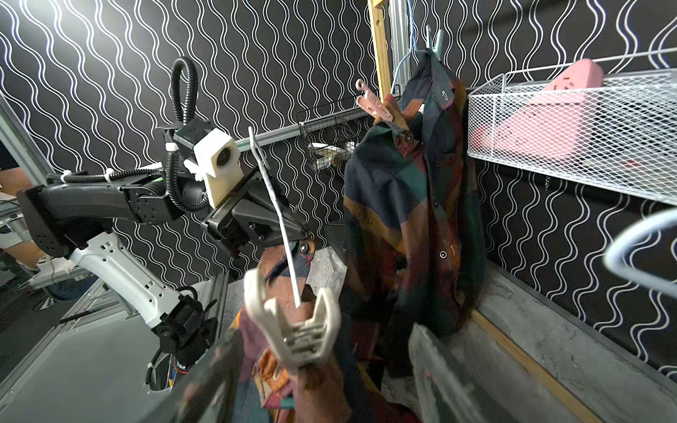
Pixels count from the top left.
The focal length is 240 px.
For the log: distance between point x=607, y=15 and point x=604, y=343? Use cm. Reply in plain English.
About 49.0 cm.
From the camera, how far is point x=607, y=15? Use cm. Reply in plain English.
Point x=607, y=15 sits about 33.7 cm away.
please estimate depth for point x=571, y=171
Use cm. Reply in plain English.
31.2 cm from the camera.
